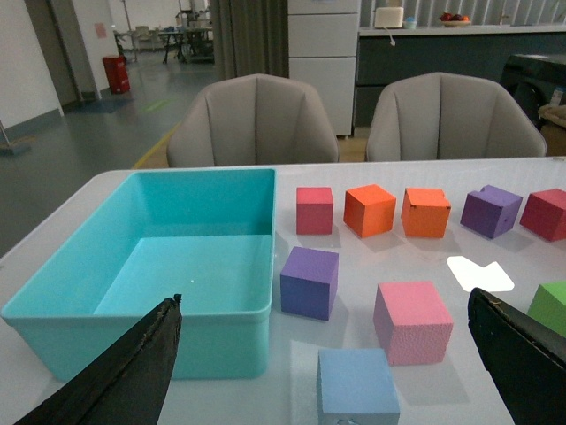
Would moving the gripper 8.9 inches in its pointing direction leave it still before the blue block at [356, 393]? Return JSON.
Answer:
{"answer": false}
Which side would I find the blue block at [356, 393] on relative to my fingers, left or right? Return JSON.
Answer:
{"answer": "right"}
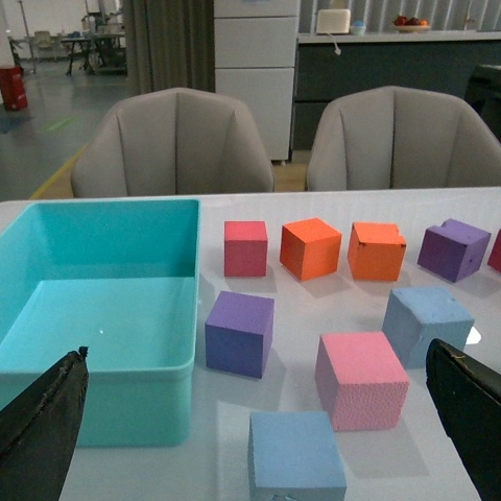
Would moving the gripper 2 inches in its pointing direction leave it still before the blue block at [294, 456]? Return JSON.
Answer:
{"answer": true}
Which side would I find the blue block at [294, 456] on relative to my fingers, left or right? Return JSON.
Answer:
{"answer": "right"}
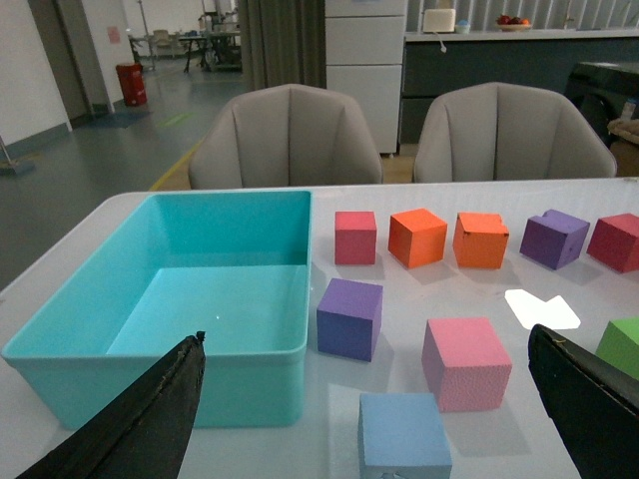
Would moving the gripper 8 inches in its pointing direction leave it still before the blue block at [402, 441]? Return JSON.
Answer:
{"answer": false}
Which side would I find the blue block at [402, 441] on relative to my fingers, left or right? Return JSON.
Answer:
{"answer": "right"}
